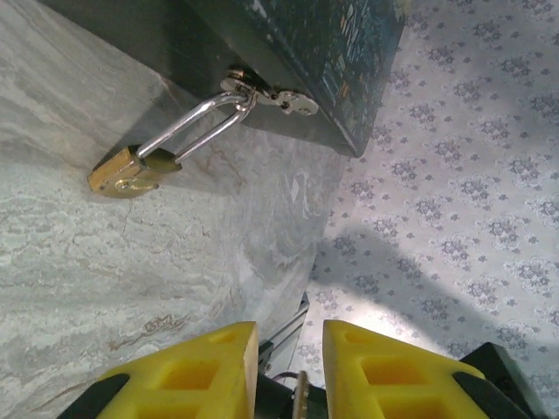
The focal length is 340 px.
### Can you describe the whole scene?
A dark box with a metal latch sits on a grey, marble-patterned surface, and a brass-coloured padlock with a long silver shackle is hooked through the latch. To the right is a pale surface with a small floral pattern, partly in shadow. Two yellow gripper fingers reach in from the bottom of the view.

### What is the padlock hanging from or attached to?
It is hooked through the metal latch on the dark box.

### What's the distance from my viewpoint to the spot at 47,398?
About 6.2in

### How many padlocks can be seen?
One padlock.

